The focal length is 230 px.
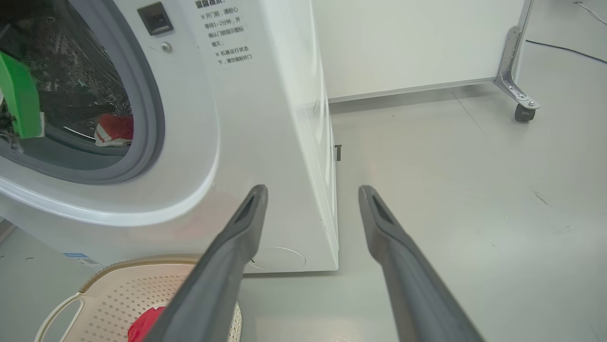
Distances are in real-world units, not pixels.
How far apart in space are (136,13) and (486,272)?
0.58 metres

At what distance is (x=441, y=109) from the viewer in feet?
2.50

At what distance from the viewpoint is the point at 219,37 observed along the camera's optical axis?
16.2 centimetres

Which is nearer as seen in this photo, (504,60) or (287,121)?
(287,121)

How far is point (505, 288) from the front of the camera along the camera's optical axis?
1.219ft

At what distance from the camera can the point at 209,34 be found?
0.16 metres

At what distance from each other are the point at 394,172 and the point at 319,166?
0.36 meters

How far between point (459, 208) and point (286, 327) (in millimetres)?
419

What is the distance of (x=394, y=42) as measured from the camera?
0.66 metres

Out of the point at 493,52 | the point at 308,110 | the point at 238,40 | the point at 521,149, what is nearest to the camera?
the point at 238,40

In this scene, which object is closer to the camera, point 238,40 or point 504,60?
point 238,40

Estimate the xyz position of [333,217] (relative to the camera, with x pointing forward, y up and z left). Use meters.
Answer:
(0.420, -0.087, -0.055)

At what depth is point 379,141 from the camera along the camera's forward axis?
704mm

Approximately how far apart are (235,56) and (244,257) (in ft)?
0.49

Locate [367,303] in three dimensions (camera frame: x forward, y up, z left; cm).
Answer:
(39.3, -22.8, -11.0)

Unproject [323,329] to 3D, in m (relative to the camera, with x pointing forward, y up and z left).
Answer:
(0.377, -0.263, -0.033)

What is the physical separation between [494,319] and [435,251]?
0.426 feet

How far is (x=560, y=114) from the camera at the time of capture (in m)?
0.64

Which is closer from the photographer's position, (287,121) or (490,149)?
(287,121)

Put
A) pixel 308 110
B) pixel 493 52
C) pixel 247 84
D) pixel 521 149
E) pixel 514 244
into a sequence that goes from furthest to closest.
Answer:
pixel 493 52 > pixel 521 149 > pixel 514 244 > pixel 308 110 > pixel 247 84

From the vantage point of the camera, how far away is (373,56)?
695mm

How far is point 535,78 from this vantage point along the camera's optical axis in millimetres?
786

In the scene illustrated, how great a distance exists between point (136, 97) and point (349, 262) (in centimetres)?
42.1
